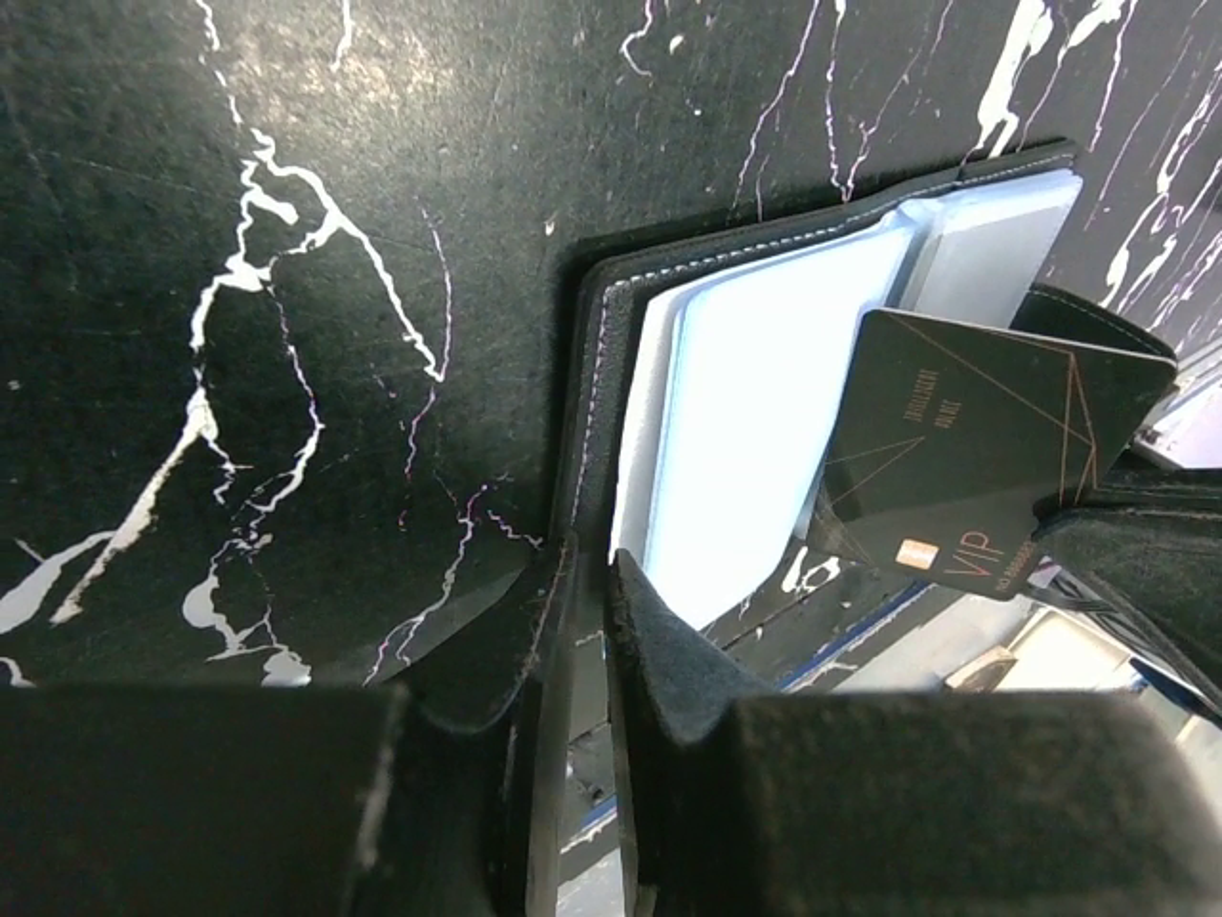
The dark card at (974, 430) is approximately 55 mm in width.
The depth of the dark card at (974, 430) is 163 mm.
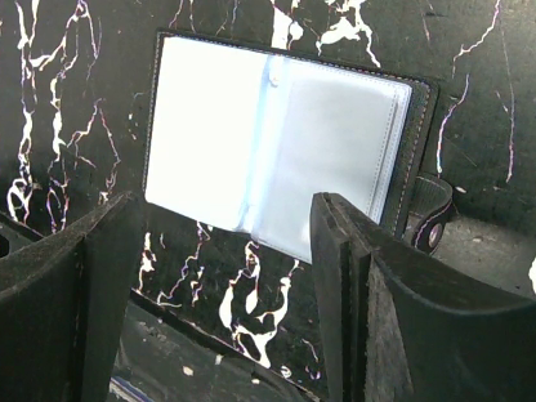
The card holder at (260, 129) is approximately 99 mm in width.
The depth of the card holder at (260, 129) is 262 mm.
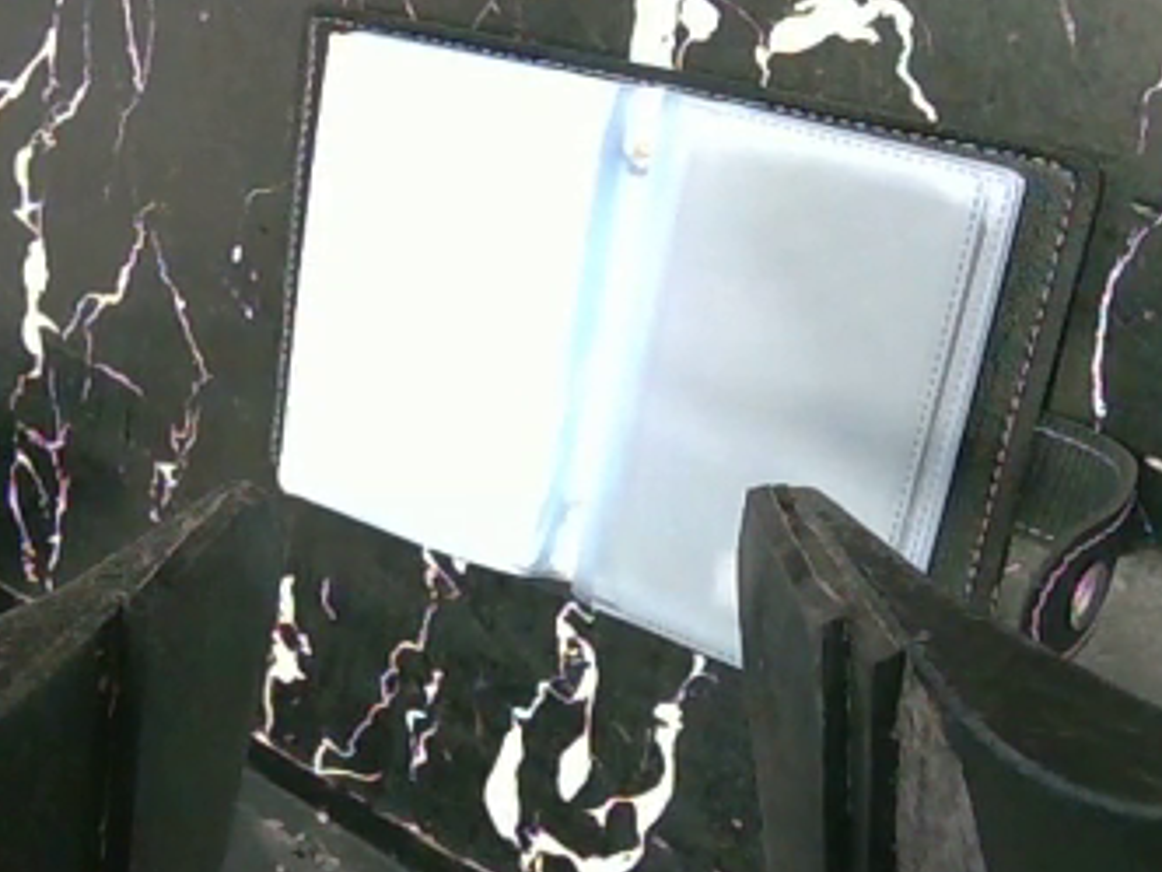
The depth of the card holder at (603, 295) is 255 mm.
